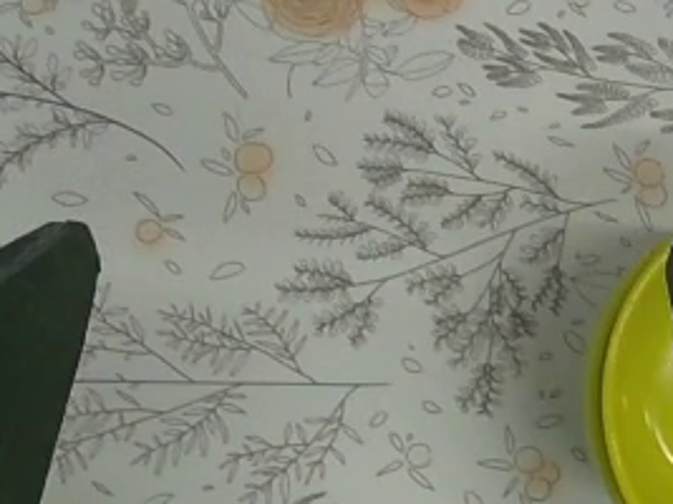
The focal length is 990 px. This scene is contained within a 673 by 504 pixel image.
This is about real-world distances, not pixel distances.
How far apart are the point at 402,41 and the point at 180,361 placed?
0.436 ft

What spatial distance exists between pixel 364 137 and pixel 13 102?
12.0cm

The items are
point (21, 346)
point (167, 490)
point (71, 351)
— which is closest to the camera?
point (21, 346)

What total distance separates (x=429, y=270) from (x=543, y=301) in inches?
1.59

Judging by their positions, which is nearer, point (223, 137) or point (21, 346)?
point (21, 346)

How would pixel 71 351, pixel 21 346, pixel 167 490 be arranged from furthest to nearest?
pixel 167 490
pixel 71 351
pixel 21 346

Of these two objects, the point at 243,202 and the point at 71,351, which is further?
the point at 243,202

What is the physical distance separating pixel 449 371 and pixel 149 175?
0.397 ft

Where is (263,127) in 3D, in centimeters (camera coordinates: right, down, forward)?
(-2.5, -4.3, 34.1)

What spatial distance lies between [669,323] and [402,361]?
8.8 cm

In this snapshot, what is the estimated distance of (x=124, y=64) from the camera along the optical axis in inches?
13.42

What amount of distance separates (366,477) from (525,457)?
0.053 meters

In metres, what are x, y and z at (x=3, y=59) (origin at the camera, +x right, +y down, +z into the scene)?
(-0.114, -0.066, 0.339)

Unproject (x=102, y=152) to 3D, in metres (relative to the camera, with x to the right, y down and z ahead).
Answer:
(-0.079, -0.034, 0.339)

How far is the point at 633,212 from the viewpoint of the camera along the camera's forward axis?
344mm

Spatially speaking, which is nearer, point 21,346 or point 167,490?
point 21,346

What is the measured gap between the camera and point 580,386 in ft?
1.116

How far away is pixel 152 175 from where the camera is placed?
1.112ft

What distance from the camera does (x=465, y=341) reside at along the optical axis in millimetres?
339

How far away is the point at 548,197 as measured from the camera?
343 mm

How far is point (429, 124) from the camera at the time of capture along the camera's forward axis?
343mm

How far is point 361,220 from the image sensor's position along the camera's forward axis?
1.117ft

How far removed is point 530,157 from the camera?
34.4 centimetres
